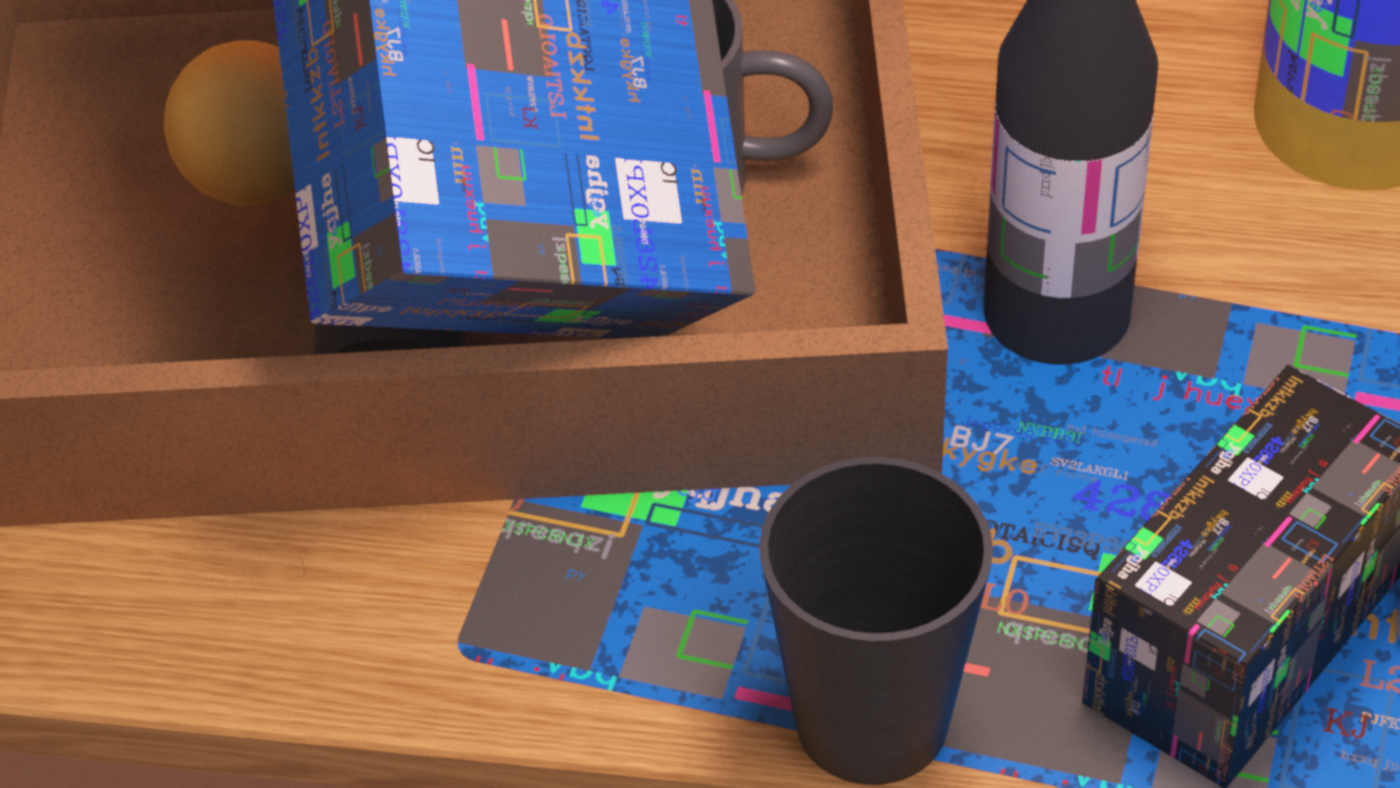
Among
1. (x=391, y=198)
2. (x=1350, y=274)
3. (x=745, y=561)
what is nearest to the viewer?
(x=391, y=198)

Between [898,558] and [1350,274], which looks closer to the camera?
[898,558]

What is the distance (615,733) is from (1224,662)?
22.6cm

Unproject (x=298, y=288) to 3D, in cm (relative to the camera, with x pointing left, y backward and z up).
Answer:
(16.5, -132.2, 4.3)

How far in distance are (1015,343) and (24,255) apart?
41.3 centimetres

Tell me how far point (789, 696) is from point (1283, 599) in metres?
0.179

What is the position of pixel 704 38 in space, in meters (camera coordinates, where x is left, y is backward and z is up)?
(-0.002, -1.221, 0.135)

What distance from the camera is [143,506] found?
1.243 m

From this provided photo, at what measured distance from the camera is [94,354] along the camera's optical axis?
1.301m

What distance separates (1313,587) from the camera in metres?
1.117

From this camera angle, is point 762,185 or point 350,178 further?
point 762,185

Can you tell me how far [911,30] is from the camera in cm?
141.8

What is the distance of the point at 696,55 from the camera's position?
47.89 inches

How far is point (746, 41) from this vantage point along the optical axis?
4.632 ft

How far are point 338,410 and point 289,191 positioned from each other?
0.133 m

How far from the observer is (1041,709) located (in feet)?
3.865

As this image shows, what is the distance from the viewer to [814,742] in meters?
1.151
